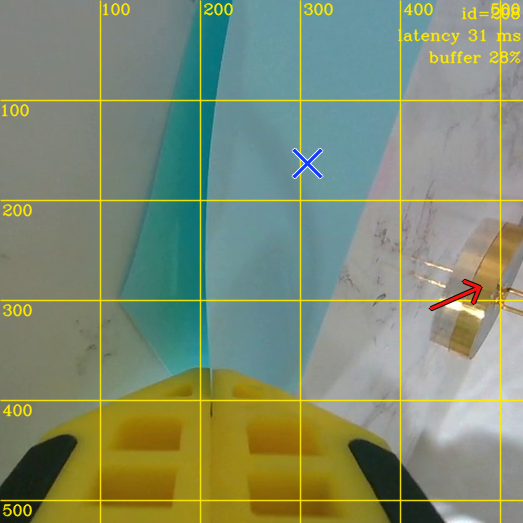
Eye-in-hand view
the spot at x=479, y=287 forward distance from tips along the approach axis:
0.282m.
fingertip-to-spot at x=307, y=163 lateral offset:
Right: 0.026m.
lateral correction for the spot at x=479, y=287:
Right: 0.259m.
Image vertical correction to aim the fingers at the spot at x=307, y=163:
Up.
